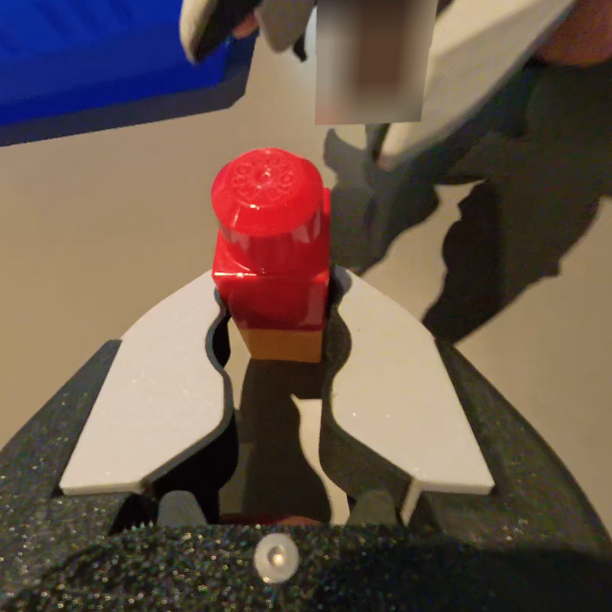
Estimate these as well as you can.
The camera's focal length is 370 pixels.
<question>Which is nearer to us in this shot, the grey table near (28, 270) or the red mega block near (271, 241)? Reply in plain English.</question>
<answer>The red mega block is nearer the lens.</answer>
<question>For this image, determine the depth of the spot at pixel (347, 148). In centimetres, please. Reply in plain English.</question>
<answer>Somewhere near 21.7 centimeters.</answer>
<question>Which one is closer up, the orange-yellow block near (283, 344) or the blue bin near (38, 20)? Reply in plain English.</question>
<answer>Looks like the orange-yellow block.</answer>
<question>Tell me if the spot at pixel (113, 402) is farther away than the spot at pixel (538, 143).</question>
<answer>No.</answer>
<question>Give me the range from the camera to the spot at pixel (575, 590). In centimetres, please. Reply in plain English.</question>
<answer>It's roughly 5.4 centimeters from the lens.</answer>
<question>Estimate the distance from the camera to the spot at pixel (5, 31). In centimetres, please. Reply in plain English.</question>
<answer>Estimated at 23.0 centimeters.</answer>
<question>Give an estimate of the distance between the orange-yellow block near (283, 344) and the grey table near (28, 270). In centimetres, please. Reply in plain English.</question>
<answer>~19.4 centimeters</answer>
